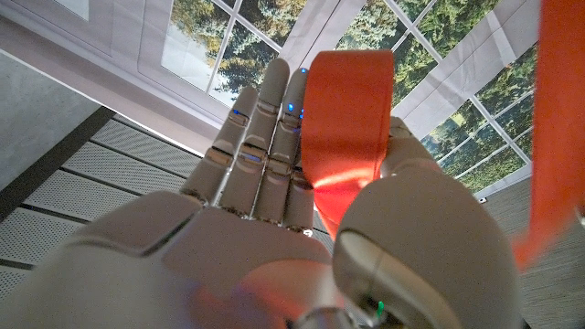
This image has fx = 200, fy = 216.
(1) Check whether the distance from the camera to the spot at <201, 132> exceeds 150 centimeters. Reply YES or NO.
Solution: NO
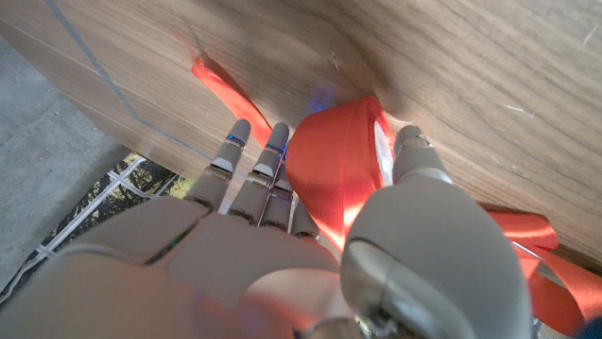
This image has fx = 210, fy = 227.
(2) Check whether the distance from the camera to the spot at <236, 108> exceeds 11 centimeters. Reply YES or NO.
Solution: YES
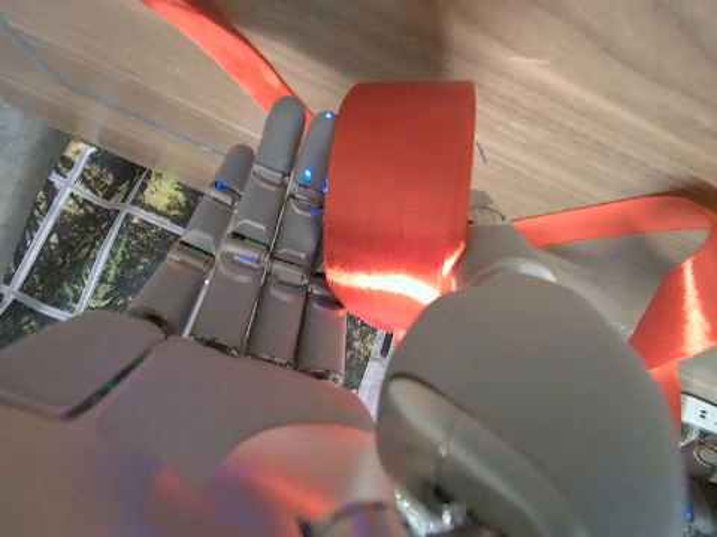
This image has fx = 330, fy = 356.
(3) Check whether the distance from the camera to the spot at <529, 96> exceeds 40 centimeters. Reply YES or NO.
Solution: NO
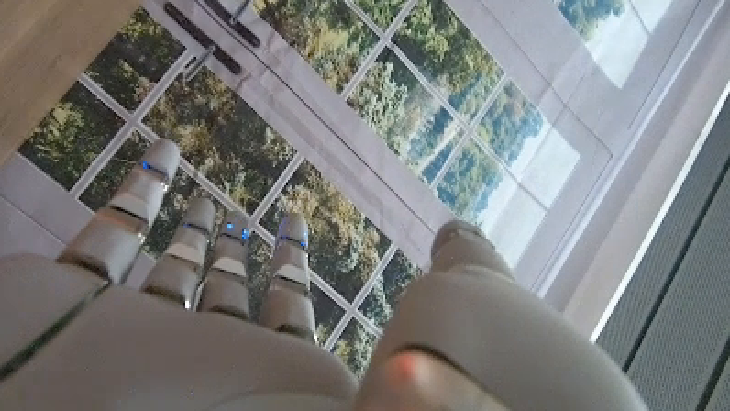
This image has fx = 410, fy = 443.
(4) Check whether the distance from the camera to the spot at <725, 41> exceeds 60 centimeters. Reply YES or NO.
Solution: YES
